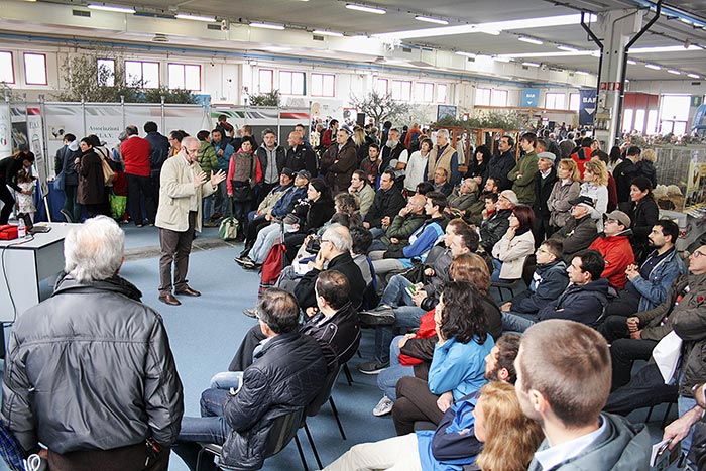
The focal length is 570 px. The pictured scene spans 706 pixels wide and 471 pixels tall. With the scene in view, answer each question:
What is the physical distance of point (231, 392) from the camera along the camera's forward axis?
264cm

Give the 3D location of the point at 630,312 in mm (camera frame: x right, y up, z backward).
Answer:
(2052, -566, -4199)

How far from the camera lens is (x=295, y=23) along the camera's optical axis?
14.7 meters

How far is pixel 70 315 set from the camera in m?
1.90

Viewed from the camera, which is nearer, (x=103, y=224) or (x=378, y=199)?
(x=103, y=224)

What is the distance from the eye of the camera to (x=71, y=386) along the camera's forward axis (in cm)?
191

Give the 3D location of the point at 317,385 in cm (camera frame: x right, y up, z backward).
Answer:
(-17, -70, -264)

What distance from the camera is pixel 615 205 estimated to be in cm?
665

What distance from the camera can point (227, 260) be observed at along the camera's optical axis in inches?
276

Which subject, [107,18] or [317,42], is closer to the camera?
[107,18]

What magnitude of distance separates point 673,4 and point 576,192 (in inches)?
236

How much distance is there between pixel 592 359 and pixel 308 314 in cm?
261

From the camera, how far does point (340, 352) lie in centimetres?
315

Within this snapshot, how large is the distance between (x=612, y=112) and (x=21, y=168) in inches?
343

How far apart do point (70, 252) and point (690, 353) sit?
9.84 ft

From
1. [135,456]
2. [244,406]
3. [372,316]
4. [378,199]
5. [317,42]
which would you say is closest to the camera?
[135,456]

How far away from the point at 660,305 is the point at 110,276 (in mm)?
3661

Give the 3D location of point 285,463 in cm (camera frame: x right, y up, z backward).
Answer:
(-37, -125, -311)

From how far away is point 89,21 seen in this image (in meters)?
12.4

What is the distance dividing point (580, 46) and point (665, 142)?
24.1 feet

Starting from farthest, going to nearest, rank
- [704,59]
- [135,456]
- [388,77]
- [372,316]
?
[388,77]
[704,59]
[372,316]
[135,456]

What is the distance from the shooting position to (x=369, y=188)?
6.91 metres

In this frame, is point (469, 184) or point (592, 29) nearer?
point (469, 184)
